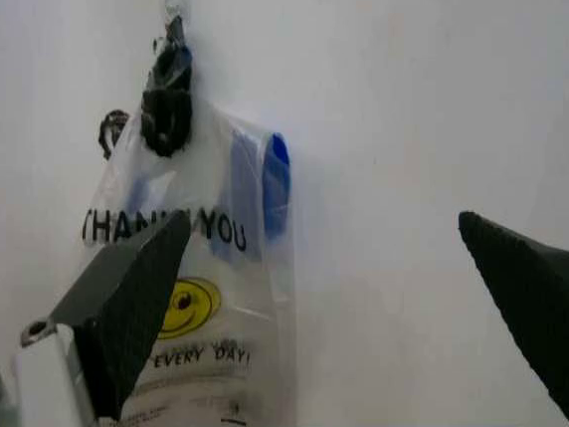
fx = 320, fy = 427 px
how far away is the point at <449, 339> from the camera in this shot
(in centimetres) Roughly is fine. Digits only.
39

Is it more than 15 centimetres from the camera to the point at <540, 89>? Answer yes or no.
yes

closest to cam between the point at <181, 161> and the point at <458, 34>?
point at <458, 34>

Can you measure the point at <325, 45> to the point at <540, 89> in centimetres? Roughly is fine. Digits only.
24

